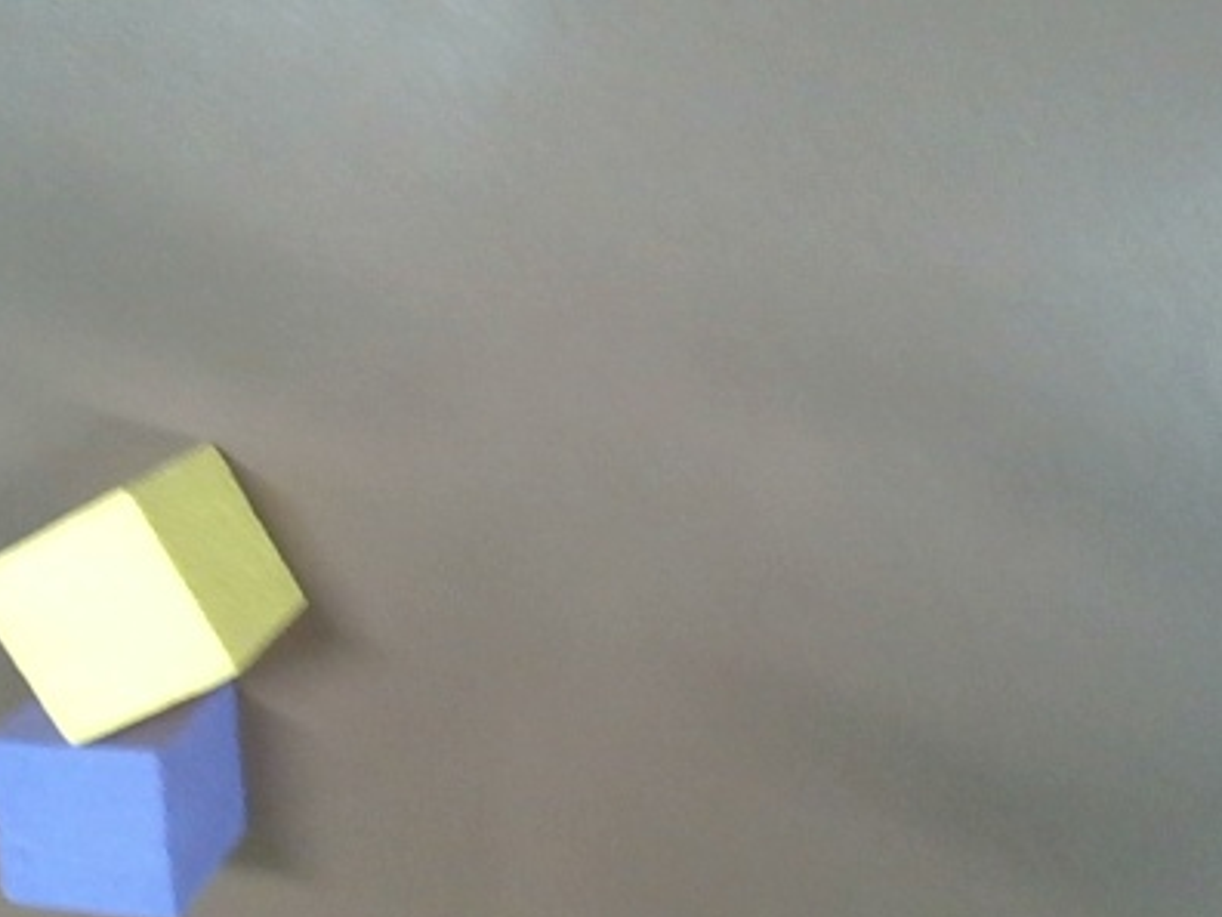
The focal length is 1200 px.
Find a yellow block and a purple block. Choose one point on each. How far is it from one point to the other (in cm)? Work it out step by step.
Yellow block: pixel (146, 600), depth ≈ 33.7 cm
Purple block: pixel (118, 825), depth ≈ 36.2 cm
Difference in the image plane ≈ 7.1 cm
Depth difference = 36.2 - 33.7 = 2.5 cm
Distance = sqrt(difference in the image plane^2 + depth difference^2) = sqrt(7.1^2 + 2.5^2) = 7.5 cm
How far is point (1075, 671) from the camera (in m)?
0.36
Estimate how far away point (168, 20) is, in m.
0.34
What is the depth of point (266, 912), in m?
0.44
